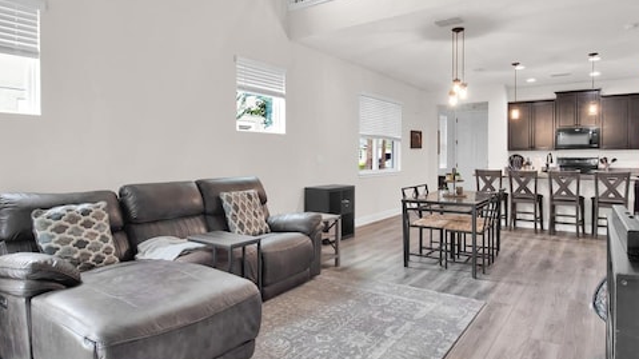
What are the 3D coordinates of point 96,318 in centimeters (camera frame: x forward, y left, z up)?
(173, 95, -59)

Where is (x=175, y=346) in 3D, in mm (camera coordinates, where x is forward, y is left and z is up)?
(1839, 649, -748)

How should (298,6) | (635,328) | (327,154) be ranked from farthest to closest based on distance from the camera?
(327,154)
(298,6)
(635,328)

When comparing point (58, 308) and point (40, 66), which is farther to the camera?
point (40, 66)

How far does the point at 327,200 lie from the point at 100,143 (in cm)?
283

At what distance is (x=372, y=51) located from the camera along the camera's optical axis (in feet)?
19.1

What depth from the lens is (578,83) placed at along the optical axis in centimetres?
820

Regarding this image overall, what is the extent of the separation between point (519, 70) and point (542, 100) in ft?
5.65

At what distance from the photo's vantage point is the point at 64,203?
274cm

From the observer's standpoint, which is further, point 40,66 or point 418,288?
point 418,288

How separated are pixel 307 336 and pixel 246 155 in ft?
8.51

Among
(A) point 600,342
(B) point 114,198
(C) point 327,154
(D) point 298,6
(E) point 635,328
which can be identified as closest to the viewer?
(E) point 635,328

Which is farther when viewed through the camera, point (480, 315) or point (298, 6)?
point (298, 6)

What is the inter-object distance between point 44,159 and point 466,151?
989cm

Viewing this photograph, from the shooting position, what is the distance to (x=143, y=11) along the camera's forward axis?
3.63 meters

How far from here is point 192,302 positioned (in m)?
1.98

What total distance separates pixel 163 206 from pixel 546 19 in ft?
14.4

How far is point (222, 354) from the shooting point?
209 centimetres

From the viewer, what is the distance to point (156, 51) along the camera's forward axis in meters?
3.74

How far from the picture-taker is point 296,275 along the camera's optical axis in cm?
358

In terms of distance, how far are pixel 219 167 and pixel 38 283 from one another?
8.22 ft

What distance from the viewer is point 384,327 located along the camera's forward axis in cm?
276

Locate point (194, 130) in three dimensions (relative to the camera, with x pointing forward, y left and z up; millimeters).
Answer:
(4127, 1280, 505)
